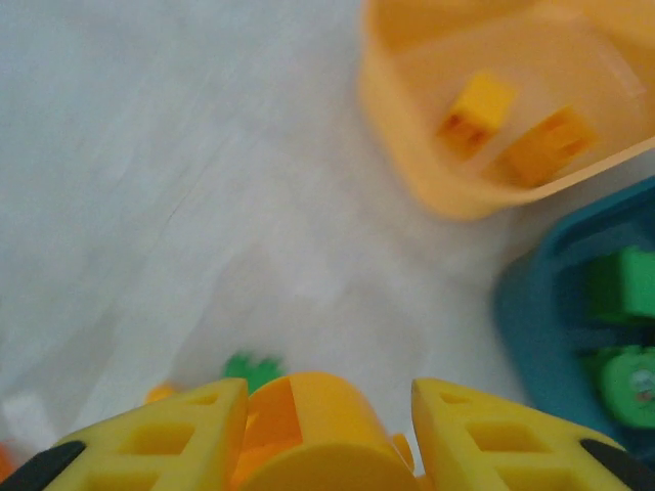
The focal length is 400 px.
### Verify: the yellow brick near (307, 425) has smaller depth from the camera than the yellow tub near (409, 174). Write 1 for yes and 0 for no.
1

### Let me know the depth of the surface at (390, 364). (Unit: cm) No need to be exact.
approx. 24 cm

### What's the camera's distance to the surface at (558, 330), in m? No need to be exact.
approx. 0.26 m

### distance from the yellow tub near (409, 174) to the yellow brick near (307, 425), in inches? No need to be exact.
approx. 8 in

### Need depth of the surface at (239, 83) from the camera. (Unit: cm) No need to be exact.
approx. 28 cm

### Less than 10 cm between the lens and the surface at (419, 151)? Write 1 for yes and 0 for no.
0

